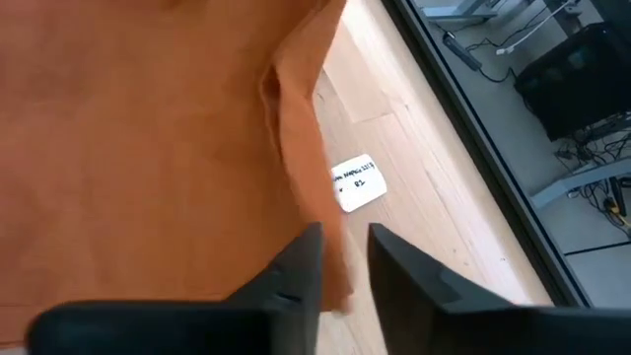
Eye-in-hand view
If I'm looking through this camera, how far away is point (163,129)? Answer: ~0.197 m
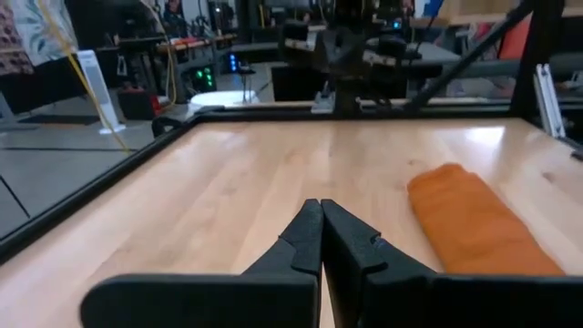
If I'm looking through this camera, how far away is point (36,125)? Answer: ~3.776 m
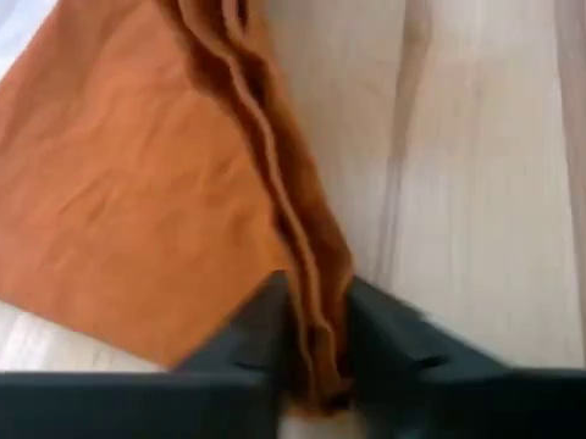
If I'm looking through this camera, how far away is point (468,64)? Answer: ~0.142 m
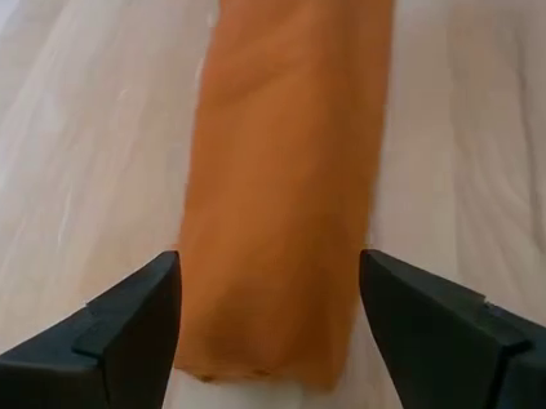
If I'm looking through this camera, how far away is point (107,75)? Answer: ~0.227 m
